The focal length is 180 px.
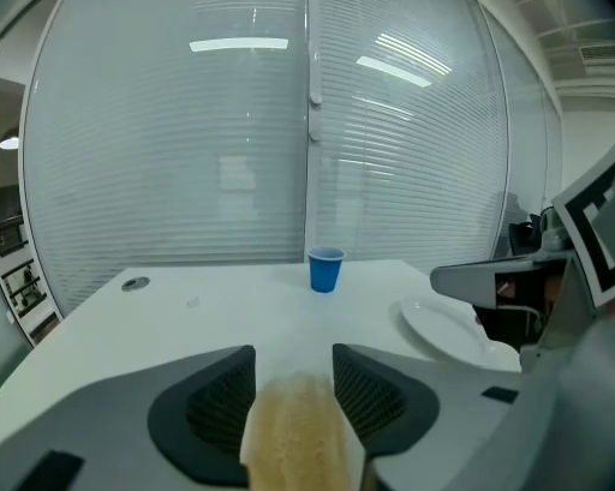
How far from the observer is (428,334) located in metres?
0.225

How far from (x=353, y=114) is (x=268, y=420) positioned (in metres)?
0.641

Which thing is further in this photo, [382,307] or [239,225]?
[239,225]

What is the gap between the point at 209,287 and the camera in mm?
320

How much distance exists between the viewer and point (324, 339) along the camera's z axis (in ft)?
0.740

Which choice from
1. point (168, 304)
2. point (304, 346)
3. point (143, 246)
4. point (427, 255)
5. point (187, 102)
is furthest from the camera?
point (427, 255)

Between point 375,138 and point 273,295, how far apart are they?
0.512 meters

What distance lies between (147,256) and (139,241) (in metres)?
0.048

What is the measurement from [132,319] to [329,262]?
13.66 inches

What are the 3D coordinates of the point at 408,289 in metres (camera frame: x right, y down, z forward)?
(0.219, 0.094, 0.359)

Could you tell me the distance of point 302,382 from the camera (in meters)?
0.163

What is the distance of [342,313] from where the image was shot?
0.918 ft

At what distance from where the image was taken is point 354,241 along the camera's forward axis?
571 millimetres

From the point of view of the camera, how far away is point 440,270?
154 mm

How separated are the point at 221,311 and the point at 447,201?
83.0 centimetres

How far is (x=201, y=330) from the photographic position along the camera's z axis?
214 mm

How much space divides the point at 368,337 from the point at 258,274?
260 millimetres

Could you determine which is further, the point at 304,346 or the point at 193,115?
the point at 193,115

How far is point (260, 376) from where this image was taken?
0.164 m

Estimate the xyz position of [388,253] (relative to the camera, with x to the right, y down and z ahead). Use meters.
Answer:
(0.289, 0.028, 0.619)

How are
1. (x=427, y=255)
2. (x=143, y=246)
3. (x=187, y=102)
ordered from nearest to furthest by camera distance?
(x=187, y=102) < (x=143, y=246) < (x=427, y=255)

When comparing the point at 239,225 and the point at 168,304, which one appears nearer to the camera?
the point at 168,304

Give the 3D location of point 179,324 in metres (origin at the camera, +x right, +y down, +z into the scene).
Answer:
(-0.189, 0.118, 0.217)
